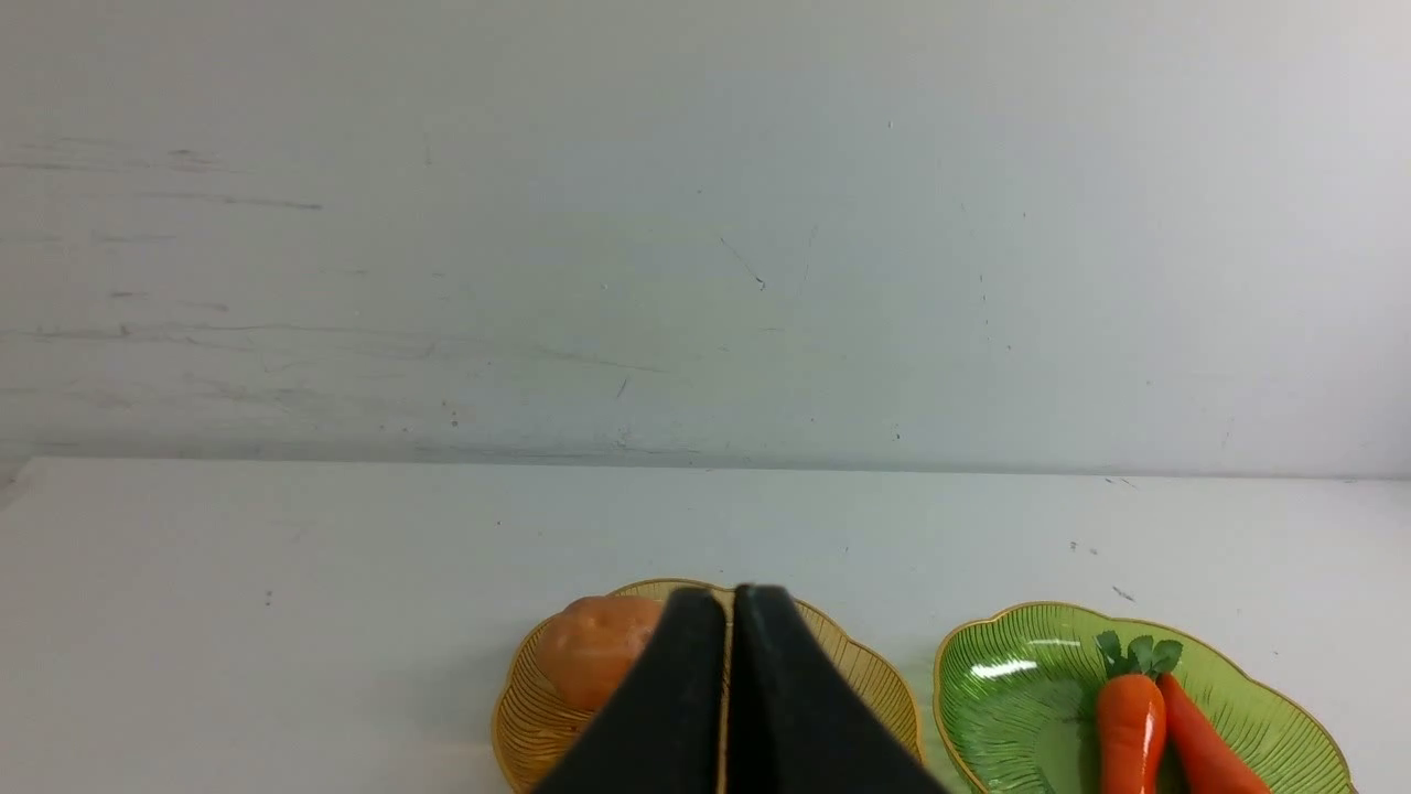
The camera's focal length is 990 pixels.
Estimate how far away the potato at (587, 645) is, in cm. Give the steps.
Physical size ≈ 6.8 cm
Edges: (556, 692), (622, 595)
Apparent size = √((622 − 556)² + (692 − 595)²) = 117 px
Distance from the camera = focal length × physical size / apparent size = 990 × 6.8 / 117 = 57.5 cm
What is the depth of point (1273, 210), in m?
0.890
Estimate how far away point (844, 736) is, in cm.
8.2
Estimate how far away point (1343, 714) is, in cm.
71.0
